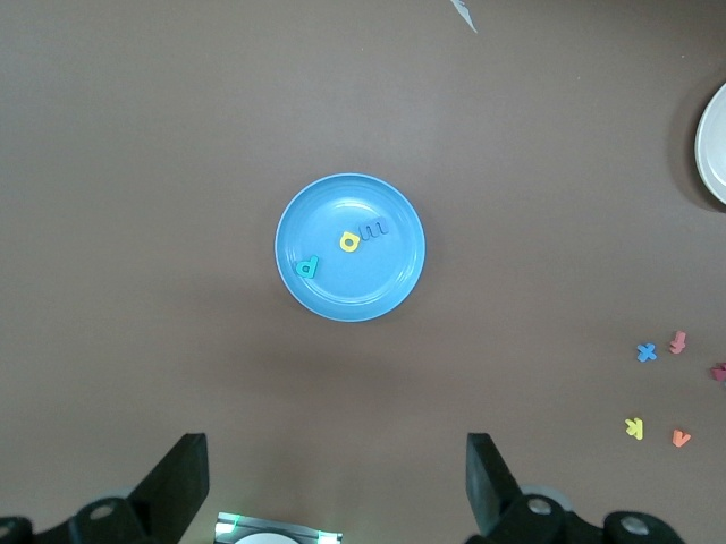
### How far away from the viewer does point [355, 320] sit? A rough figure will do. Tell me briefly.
From where the picture was taken, point [355, 320] is about 60 cm away.

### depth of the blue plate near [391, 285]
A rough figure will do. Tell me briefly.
In this image, the depth of the blue plate near [391, 285] is roughly 60 cm.

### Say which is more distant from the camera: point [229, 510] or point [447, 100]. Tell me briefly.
Depth comparison of point [229, 510] and point [447, 100]: the farther is point [229, 510].

